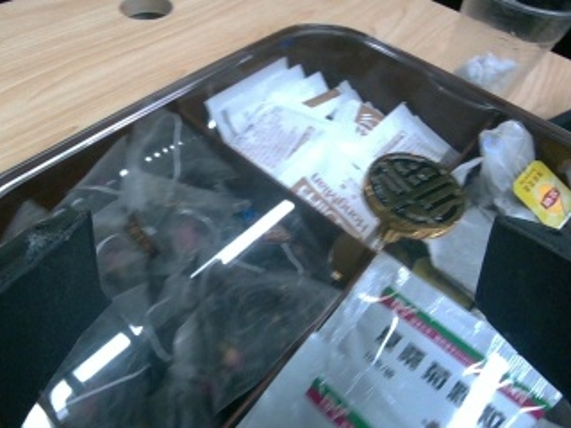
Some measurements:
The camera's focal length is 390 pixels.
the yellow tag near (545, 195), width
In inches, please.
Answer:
Approximately 1.3 in.
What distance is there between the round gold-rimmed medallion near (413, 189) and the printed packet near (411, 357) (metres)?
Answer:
~0.057 m
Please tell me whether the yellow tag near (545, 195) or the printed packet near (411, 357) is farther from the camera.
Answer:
It would be the yellow tag.
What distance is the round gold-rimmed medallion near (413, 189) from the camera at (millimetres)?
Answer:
126 mm, roughly.
